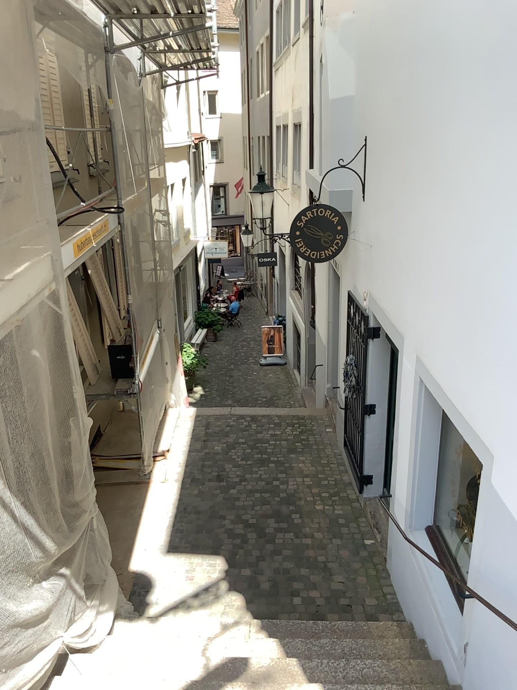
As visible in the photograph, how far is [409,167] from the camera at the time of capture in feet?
12.8

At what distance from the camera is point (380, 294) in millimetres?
4996

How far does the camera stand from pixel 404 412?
4566 millimetres

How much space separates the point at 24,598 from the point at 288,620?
2.27 m

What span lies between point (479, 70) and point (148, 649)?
3.97 m

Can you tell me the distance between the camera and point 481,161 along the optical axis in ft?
8.87

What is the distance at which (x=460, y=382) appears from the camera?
312 centimetres

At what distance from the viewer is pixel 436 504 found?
4258 mm

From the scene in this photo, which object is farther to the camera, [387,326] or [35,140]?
[387,326]

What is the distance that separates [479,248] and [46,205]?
7.64 feet

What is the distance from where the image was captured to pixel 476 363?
2.90m

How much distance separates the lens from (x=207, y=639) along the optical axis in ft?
13.2

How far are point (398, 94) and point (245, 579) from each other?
13.3ft

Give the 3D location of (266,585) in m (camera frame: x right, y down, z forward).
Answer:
(0.06, 2.04, 4.85)

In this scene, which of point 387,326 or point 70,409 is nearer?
point 70,409

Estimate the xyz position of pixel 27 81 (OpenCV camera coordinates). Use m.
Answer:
(-1.15, -1.30, 2.85)

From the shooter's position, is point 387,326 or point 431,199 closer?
point 431,199

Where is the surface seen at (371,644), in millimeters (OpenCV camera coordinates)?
(773, 2076, 3963)

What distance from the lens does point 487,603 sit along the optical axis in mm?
2805

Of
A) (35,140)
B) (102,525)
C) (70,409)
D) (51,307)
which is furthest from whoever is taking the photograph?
(102,525)

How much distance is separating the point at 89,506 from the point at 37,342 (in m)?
1.74

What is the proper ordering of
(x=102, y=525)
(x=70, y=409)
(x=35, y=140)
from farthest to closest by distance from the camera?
(x=102, y=525)
(x=70, y=409)
(x=35, y=140)

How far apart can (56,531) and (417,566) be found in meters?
2.57
